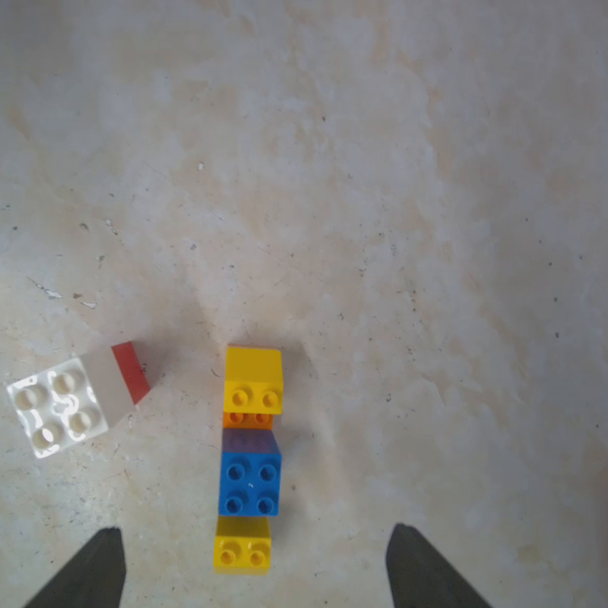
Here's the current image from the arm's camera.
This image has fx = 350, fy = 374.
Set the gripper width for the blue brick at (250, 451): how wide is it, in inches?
Approximately 1.2 in.

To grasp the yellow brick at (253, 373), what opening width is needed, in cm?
Approximately 3.0 cm.

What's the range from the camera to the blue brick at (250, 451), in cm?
18.3 cm from the camera.

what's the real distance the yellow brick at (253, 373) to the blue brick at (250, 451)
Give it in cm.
Estimated: 3.8 cm.

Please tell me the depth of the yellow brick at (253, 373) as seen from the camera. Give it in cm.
It's roughly 19.1 cm from the lens.

